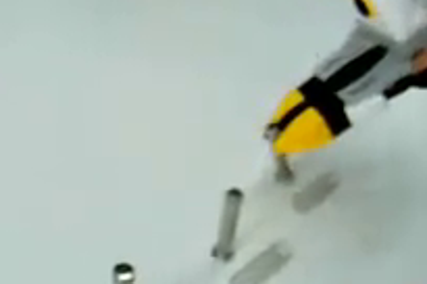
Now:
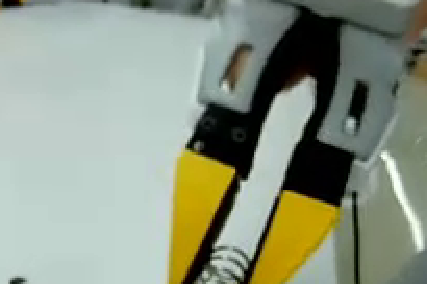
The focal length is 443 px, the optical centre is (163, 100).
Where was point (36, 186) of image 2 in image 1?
[272, 89]
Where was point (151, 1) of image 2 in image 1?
out of view
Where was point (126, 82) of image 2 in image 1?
[335, 22]
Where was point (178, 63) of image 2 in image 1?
hidden
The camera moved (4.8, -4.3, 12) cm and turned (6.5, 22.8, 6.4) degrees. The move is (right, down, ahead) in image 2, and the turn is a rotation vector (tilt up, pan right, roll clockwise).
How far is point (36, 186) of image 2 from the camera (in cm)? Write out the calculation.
Match in image 1: (272, 89)
Lens distortion: too large to triangulate
Depth by eye ≈ 43.9 cm
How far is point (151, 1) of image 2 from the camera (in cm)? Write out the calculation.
Match in image 1: out of view, so can't triangulate
Depth by eye ≈ 319.1 cm
